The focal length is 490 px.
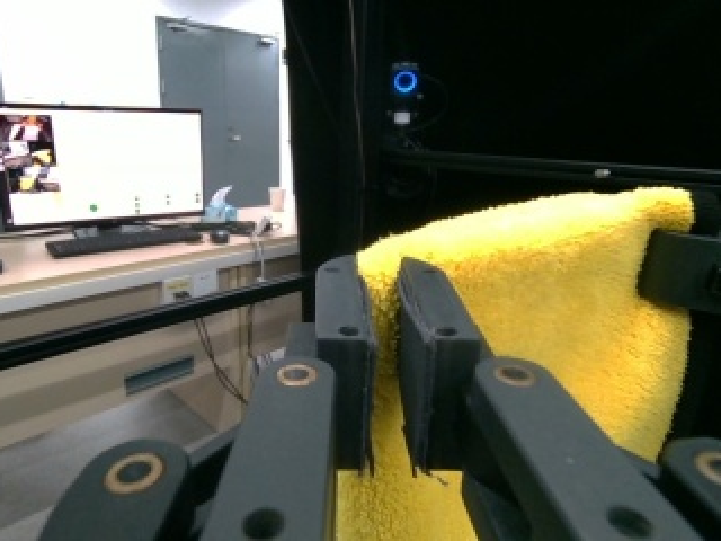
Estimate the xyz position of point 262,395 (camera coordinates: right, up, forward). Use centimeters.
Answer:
(-1.3, -1.7, 6.6)

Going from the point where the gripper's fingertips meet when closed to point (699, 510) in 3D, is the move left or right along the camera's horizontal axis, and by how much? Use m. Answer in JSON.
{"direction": "right", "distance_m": 0.034}

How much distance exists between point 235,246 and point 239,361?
387mm

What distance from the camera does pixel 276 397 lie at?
0.066 meters

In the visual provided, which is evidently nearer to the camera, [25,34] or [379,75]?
[379,75]

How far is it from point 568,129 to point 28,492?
177.8cm

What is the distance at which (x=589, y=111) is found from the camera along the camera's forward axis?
1048 mm

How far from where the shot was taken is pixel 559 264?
156 mm

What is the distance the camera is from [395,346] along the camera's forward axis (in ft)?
0.329

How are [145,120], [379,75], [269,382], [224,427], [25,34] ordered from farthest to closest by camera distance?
[25,34]
[224,427]
[145,120]
[379,75]
[269,382]

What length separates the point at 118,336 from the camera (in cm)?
94.0

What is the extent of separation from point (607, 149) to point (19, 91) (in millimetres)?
3408

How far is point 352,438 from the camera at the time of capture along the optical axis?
8.2 cm

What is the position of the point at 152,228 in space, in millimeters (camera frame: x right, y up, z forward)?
(-678, 135, 1539)

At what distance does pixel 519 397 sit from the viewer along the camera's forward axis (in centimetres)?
6.8

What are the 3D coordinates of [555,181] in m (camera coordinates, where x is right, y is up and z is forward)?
(0.432, 0.198, 1.117)

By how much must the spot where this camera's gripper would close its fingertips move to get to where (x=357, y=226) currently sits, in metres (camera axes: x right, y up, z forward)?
(-0.014, 0.128, 1.246)

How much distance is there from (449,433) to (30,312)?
126.7cm

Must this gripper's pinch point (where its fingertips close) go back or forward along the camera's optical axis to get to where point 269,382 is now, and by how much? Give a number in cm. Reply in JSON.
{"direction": "back", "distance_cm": 4.4}

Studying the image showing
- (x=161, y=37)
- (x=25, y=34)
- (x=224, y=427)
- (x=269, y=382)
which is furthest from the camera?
(x=161, y=37)

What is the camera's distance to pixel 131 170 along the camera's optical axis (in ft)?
4.883

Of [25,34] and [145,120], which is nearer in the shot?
[145,120]

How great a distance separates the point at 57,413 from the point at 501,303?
1391 mm

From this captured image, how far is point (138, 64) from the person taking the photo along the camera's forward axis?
365.4cm

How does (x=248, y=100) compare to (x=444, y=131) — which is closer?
(x=444, y=131)

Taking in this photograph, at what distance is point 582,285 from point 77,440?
6.300 feet

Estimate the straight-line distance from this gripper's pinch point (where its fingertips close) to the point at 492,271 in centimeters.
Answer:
4.1
